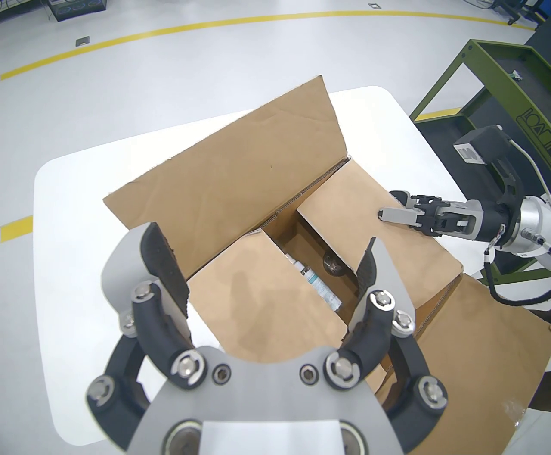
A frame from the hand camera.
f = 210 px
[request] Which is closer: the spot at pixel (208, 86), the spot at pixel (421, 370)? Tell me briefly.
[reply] The closer one is the spot at pixel (421, 370).
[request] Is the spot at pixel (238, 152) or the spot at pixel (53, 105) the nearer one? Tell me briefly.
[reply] Closer: the spot at pixel (238, 152)
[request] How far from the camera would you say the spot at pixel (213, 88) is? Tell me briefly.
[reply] Close to 4.7 feet.
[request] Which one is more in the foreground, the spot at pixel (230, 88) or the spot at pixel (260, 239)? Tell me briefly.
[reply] the spot at pixel (260, 239)
